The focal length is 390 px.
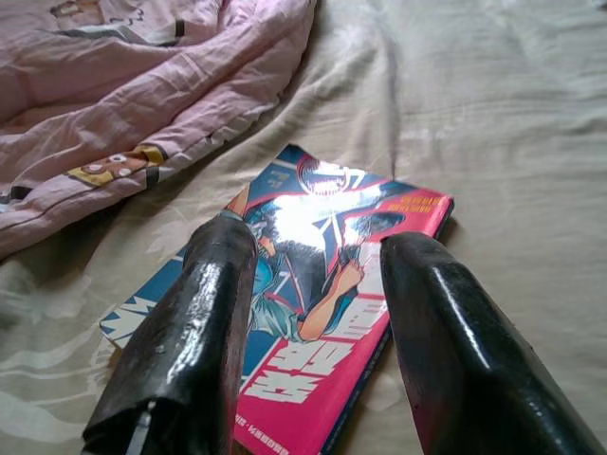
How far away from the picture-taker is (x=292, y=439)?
185mm

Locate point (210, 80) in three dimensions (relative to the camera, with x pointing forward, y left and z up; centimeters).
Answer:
(37.7, 9.0, 14.4)

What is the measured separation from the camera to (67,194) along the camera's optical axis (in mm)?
287

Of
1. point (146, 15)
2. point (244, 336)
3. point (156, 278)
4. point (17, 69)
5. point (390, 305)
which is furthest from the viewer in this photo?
point (146, 15)

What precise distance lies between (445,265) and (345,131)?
0.31 meters

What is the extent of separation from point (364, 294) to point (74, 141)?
27.0 cm

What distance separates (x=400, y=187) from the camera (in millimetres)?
291

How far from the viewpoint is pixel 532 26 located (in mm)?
471

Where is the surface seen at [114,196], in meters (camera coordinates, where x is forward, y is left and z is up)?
(0.300, 0.147, 0.023)

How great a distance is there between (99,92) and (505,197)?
1.252 feet

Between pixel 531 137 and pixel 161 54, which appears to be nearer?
pixel 531 137

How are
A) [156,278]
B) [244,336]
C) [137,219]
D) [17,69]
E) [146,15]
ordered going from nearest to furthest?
1. [244,336]
2. [156,278]
3. [137,219]
4. [17,69]
5. [146,15]

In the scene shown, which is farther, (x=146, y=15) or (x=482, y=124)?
(x=146, y=15)

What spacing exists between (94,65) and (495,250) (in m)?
0.39

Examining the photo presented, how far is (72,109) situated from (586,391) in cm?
45.1

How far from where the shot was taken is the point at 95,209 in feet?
0.96

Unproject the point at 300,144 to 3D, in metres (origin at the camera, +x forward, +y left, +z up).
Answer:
(0.363, 0.001, 0.077)

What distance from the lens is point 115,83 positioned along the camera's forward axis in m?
0.38

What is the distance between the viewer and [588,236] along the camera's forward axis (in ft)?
0.83

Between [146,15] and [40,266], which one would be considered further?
[146,15]

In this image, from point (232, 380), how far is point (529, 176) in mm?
309

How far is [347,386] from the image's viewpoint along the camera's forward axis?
198 millimetres

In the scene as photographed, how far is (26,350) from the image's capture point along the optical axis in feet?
0.79
